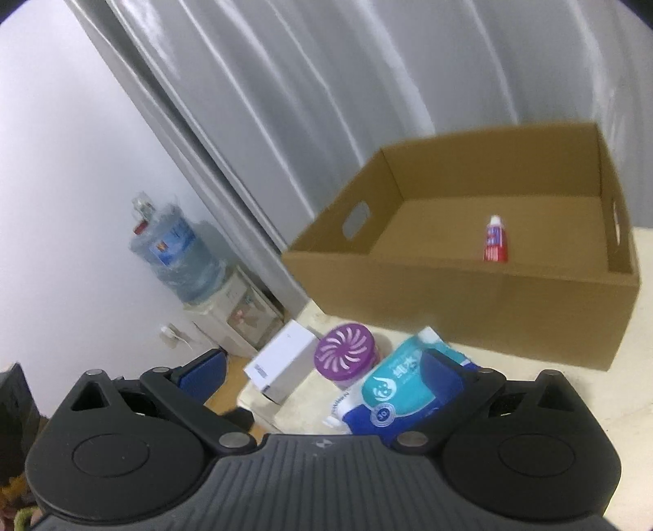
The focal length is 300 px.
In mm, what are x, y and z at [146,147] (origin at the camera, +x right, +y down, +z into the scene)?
(-729, -529, 996)

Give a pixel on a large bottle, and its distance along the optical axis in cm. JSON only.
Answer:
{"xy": [184, 262], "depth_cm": 104.1}

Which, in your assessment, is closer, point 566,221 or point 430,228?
point 566,221

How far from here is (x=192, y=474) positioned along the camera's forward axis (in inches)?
1.79

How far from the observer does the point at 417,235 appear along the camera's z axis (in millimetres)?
456

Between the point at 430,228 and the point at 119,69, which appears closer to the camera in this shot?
the point at 430,228

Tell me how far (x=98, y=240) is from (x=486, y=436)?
127.0cm

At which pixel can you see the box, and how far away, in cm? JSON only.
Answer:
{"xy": [449, 286], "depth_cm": 22.8}

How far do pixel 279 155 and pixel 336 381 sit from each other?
1.689ft

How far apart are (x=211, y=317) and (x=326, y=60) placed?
980 millimetres

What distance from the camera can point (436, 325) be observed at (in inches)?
11.20

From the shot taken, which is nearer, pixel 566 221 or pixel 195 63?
pixel 566 221

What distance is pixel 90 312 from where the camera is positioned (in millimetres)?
932

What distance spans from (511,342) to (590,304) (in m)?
0.09

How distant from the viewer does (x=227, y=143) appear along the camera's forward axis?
642 mm

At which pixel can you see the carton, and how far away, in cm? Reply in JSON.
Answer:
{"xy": [282, 364], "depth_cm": 35.7}

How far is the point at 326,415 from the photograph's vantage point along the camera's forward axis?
0.32 m

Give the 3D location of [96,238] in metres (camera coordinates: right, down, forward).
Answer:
(-0.877, -0.156, 0.919)

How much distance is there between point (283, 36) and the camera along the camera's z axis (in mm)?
483

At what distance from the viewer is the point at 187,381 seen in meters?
0.09
